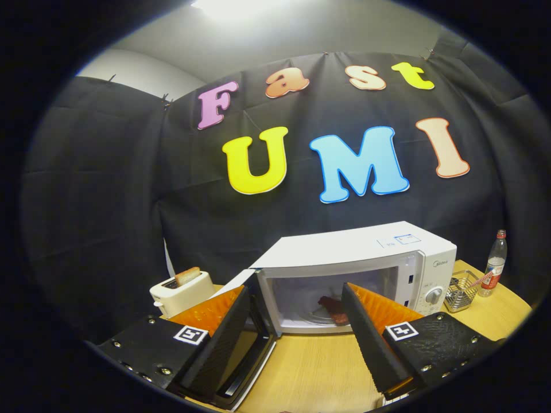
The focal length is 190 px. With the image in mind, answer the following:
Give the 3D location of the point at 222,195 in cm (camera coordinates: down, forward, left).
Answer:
(-5.8, 81.9, 23.9)

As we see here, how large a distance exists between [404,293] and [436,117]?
0.798 meters

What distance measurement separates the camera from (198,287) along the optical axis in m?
0.488

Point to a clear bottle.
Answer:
(495,264)

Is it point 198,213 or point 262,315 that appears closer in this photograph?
point 262,315

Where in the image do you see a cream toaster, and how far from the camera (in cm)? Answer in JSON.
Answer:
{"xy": [178, 292], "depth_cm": 41.0}

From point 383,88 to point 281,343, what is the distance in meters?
1.144

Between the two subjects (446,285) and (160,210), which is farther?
(160,210)

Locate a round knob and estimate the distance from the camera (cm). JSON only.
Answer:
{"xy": [433, 295], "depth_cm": 21.1}

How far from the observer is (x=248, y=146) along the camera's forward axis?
0.797m

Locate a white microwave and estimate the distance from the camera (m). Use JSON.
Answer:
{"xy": [359, 258], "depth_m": 0.277}

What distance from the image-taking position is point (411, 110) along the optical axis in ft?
1.755

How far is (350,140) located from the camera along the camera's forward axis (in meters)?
0.648

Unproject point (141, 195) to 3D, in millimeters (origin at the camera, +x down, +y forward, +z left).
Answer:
(-75, 800, 706)

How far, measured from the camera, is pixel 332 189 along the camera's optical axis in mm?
676

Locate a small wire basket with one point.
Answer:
(461, 291)

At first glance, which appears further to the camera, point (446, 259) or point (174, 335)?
point (446, 259)

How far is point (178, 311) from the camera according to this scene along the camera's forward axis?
38.9 centimetres

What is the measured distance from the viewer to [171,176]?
0.898 metres

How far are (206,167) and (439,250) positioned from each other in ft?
3.041

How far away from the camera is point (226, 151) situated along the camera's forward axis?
82.7cm

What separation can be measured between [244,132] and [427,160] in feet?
2.607
